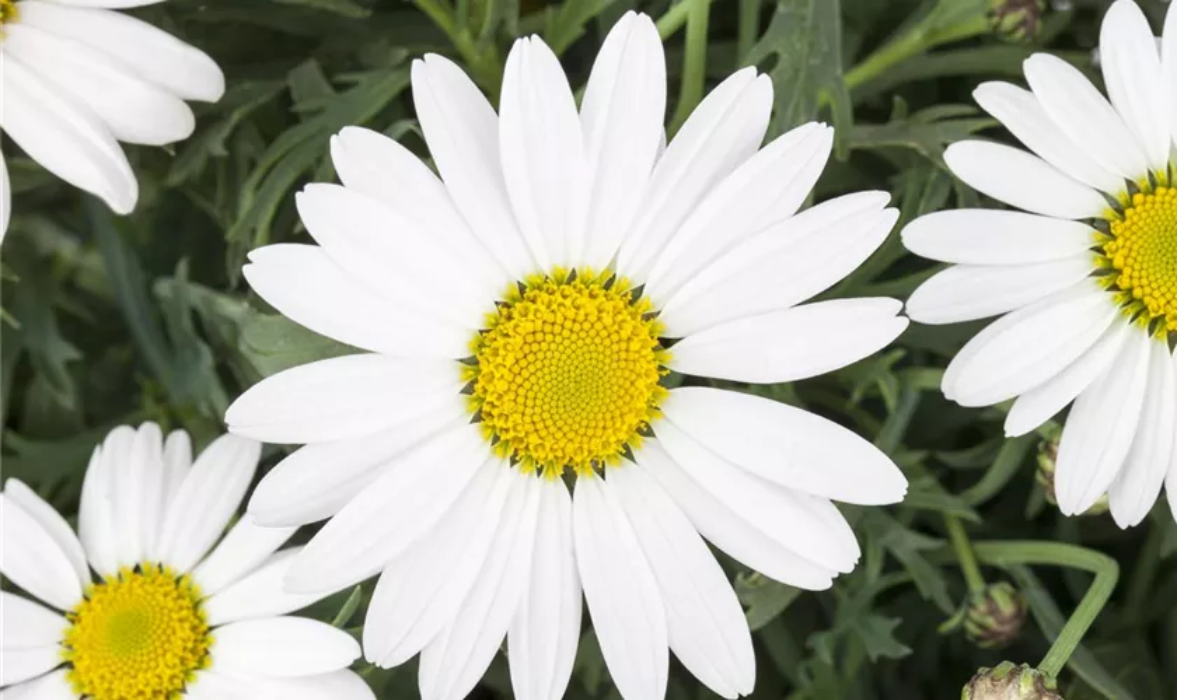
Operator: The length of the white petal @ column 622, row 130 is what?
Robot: close to 17 mm
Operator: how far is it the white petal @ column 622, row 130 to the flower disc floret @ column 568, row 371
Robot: Approximately 19 mm.
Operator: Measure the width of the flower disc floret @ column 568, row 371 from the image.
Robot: About 14 mm, judging by the image.
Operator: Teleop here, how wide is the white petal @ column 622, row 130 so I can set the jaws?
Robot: The white petal @ column 622, row 130: about 6 mm.
